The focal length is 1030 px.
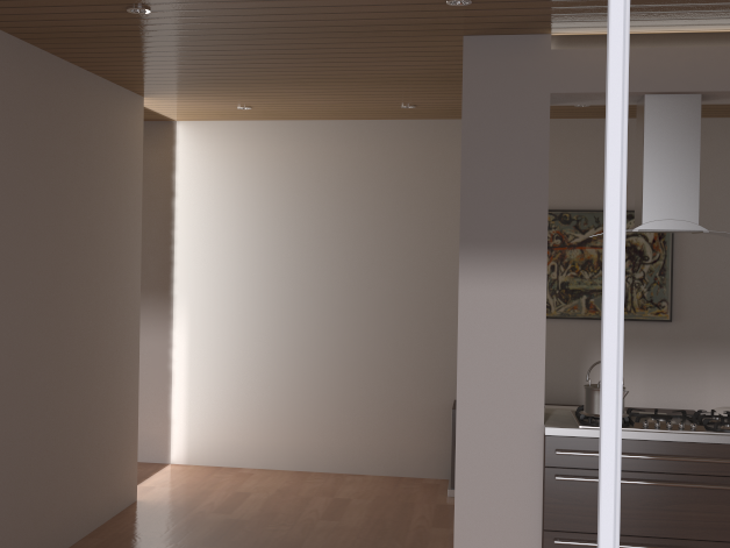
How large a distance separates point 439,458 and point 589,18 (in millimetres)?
4193

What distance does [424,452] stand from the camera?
783 centimetres

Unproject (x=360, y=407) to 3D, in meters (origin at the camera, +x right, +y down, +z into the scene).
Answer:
(-0.03, 1.02, 7.88)

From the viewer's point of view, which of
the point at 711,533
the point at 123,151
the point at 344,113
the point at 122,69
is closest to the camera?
the point at 711,533

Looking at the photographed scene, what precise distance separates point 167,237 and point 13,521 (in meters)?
3.39

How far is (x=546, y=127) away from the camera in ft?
15.7

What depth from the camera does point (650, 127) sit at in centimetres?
482

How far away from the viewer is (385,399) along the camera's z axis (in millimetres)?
7863

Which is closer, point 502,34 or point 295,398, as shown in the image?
point 502,34

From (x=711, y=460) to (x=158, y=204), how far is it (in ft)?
15.9

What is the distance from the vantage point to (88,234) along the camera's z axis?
5.89 meters

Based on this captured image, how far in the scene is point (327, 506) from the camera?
686 centimetres

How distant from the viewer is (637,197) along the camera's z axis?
16.3ft

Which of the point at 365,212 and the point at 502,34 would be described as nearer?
the point at 502,34

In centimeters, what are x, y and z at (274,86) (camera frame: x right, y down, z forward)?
(-56, -116, 633)

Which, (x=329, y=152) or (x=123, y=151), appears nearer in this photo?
(x=123, y=151)

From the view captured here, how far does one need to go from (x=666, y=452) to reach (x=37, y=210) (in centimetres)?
326

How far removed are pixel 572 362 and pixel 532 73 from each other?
3381mm

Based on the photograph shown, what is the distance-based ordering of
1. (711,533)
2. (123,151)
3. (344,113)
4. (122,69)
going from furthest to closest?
(344,113), (123,151), (122,69), (711,533)

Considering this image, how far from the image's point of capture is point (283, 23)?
4.60m

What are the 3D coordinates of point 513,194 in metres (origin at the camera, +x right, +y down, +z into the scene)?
(0.68, -0.37, 4.82)

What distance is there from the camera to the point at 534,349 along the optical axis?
4.82 meters

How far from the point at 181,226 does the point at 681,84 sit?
14.4 feet
